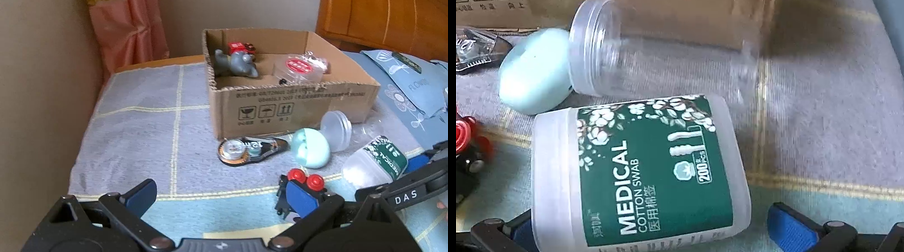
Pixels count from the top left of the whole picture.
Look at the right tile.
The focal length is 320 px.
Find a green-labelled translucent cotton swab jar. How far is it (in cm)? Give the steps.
Location: (641, 178)
Opposite edges: (532, 189), (741, 165)
Size in the image = sqrt((741 - 532)**2 + (189 - 165)**2) = 210 px
True size ~ 8.2 cm
Distance = focal length * true size / size in the image = 320 * 8.2 / 210 = 12.5 cm
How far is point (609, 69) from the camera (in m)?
0.15
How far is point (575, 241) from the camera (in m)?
0.11
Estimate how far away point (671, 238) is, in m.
0.11
